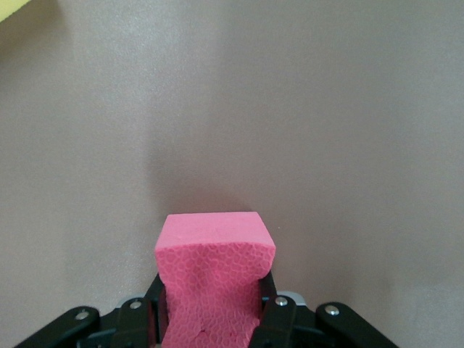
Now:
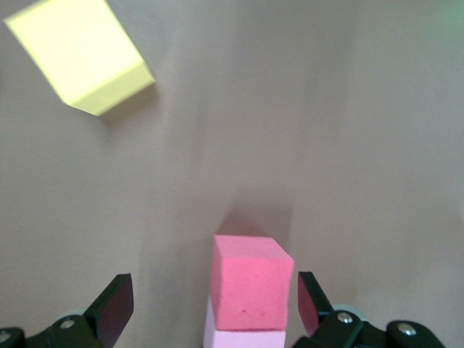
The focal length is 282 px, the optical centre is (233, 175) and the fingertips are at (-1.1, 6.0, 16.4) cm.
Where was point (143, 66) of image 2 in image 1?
out of view
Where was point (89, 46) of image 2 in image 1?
out of view
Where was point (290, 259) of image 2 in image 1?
[270, 242]
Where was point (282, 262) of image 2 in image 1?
[259, 245]
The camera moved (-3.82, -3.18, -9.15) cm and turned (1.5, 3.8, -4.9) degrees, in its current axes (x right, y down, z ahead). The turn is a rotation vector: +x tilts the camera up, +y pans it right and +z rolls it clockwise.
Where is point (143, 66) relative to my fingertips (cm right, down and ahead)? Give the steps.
Same point in image 1: out of view, so can't triangulate
Depth by eye ≈ 19.9 cm
Right of the camera ≈ -6.5 cm
Down from the camera ≈ -7.8 cm
Offset = (right, down, depth) − fingertips = (-6.5, -7.8, 19.9) − (-1.1, 6.0, 16.4) = (-5.4, -13.8, 3.5) cm
Between the fingers? no
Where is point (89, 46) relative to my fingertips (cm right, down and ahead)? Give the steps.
Same point in image 1: out of view, so can't triangulate
Depth by eye ≈ 18.4 cm
Right of the camera ≈ -9.5 cm
Down from the camera ≈ -8.6 cm
Offset = (right, down, depth) − fingertips = (-9.5, -8.6, 18.4) − (-1.1, 6.0, 16.4) = (-8.4, -14.6, 2.0) cm
Between the fingers? no
